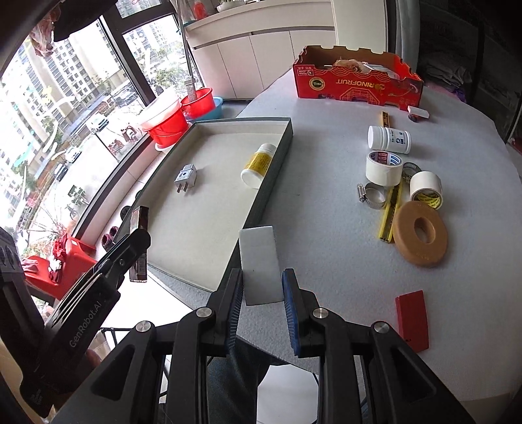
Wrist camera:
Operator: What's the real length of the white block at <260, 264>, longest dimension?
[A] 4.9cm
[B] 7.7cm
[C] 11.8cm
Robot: A
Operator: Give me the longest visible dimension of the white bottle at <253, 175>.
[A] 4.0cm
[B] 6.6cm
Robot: B
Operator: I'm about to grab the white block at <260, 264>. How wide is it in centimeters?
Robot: 2.3cm.
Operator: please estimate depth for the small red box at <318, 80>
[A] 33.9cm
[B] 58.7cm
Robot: A
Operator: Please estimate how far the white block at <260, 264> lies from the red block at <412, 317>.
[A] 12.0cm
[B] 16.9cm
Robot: B
